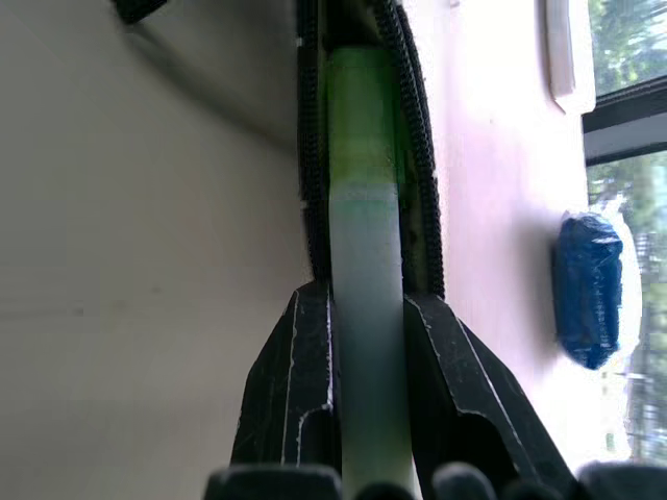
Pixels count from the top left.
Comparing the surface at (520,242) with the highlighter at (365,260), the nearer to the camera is the highlighter at (365,260).
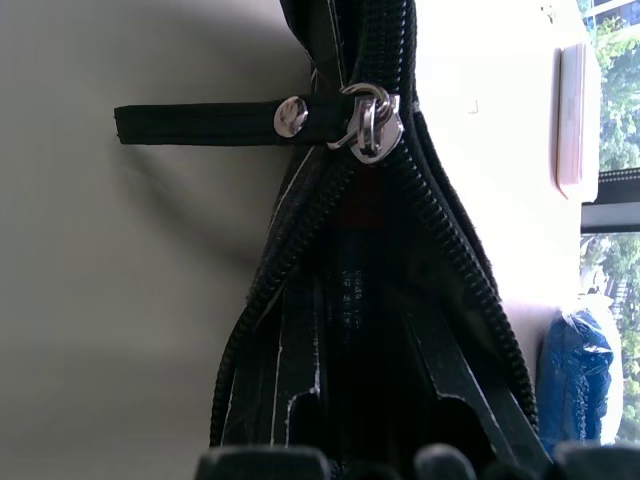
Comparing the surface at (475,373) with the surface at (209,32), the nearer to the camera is the surface at (475,373).
